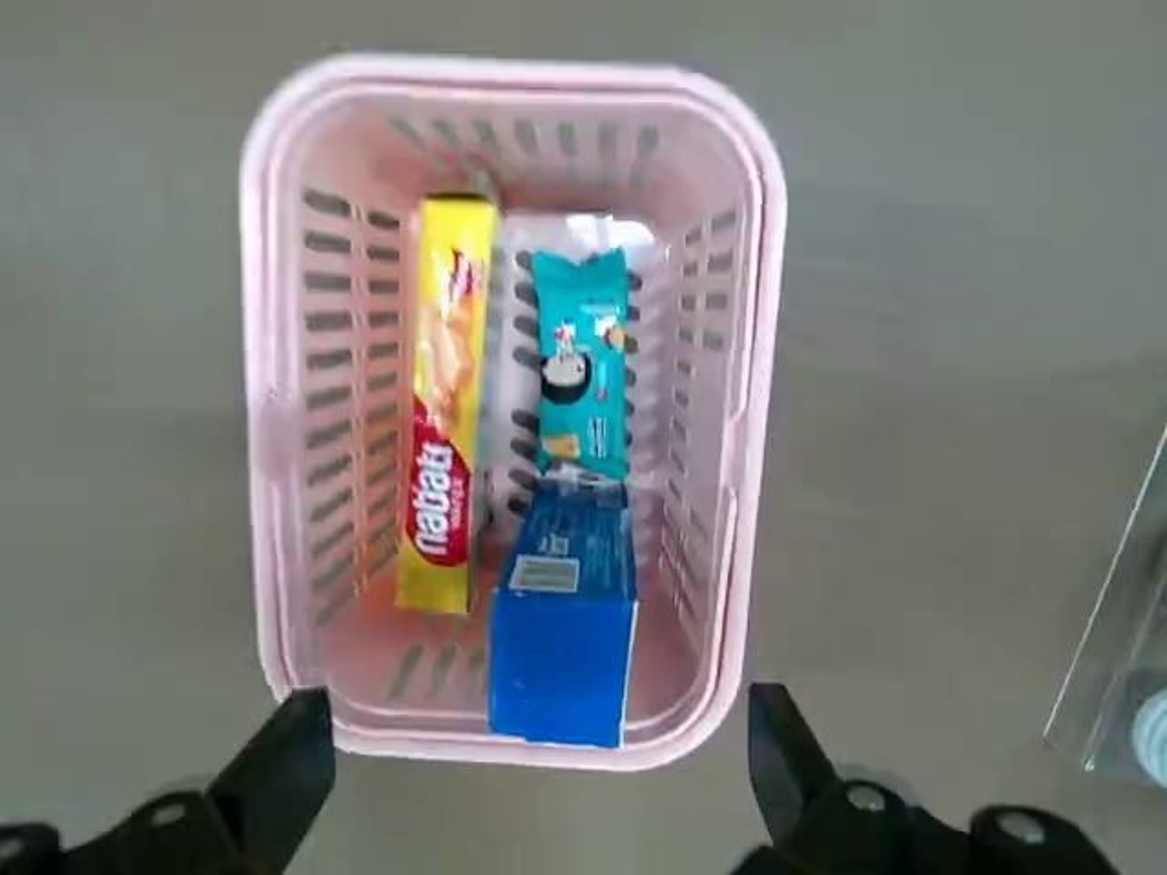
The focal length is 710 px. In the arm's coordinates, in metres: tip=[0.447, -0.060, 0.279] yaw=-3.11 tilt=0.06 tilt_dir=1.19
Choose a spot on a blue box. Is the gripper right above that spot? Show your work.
Blue box: at (566, 600)
Spot straight below the gripper: (582, 465)
Offset right in the picture ≈ -0.002 m
Offset up in the picture ≈ -0.021 m
Picture right, in the arm's axes = (cos(yaw), sin(yaw)) = (cos(-3.11), sin(-3.11)) = (-1.000, -0.032)
Picture up, in the arm's axes = (-sin(yaw), cos(yaw)) = (0.032, -1.000)
Move = offset right × picture right + offset up × picture up = -0.002 × (-1.000, -0.032) + (-0.021) × (0.032, -1.000) = (0.001, 0.021) m
Goal = tip + move = (0.447, -0.060) + (0.001, 0.021) = (0.448, -0.039) m
Length of the move = √(0.001² + 0.021²) = 0.021 m
Lined up (within 0.02 m)? 0.021 ≥ 0.02, so no
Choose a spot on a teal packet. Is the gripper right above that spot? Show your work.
Teal packet: at (580, 296)
Spot straight below the gripper: (582, 465)
Offset right in the picture ≈ 0.000 m
Offset up in the picture ≈ 0.092 m
Picture right, in the arm's axes = (cos(yaw), sin(yaw)) = (cos(-3.11), sin(-3.11)) = (-1.000, -0.032)
Picture up, in the arm's axes = (-sin(yaw), cos(yaw)) = (0.032, -1.000)
Move = offset right × picture right + offset up × picture up = 0.000 × (-1.000, -0.032) + 0.092 × (0.032, -1.000) = (0.003, -0.092) m
Goal = tip + move = (0.447, -0.060) + (0.003, -0.092) = (0.450, -0.152) m
Length of the move = √(0.003² + (-0.092)²) = 0.092 m
Lined up (within 0.02 m)? 0.092 ≥ 0.02, so no
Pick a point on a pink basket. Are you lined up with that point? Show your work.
Pink basket: at (361, 135)
Spot straight below the gripper: (582, 465)
Offset right in the picture ≈ -0.085 m
Offset up in the picture ≈ 0.155 m
Picture right, in the arm's axes = (cos(yaw), sin(yaw)) = (cos(-3.11), sin(-3.11)) = (-1.000, -0.032)
Picture up, in the arm's axes = (-sin(yaw), cos(yaw)) = (0.032, -1.000)
Move = offset right × picture right + offset up × picture up = -0.085 × (-1.000, -0.032) + 0.155 × (0.032, -1.000) = (0.090, -0.152) m
Goal = tip + move = (0.447, -0.060) + (0.090, -0.152) = (0.537, -0.212) m
Length of the move = √(0.090² + (-0.152)²) = 0.177 m
Lined up (within 0.02 m)? 0.177 ≥ 0.02, so no
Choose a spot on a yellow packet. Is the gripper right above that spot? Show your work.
Yellow packet: at (456, 223)
Spot straight below the gripper: (582, 465)
Offset right in the picture ≈ -0.052 m
Offset up in the picture ≈ 0.122 m
Picture right, in the arm's axes = (cos(yaw), sin(yaw)) = (cos(-3.11), sin(-3.11)) = (-1.000, -0.032)
Picture up, in the arm's axes = (-sin(yaw), cos(yaw)) = (0.032, -1.000)
Move = offset right × picture right + offset up × picture up = -0.052 × (-1.000, -0.032) + 0.122 × (0.032, -1.000) = (0.056, -0.120) m
Goal = tip + move = (0.447, -0.060) + (0.056, -0.120) = (0.503, -0.180) m
Length of the move = √(0.056² + (-0.120)²) = 0.132 m
Lined up (within 0.02 m)? 0.132 ≥ 0.02, so no
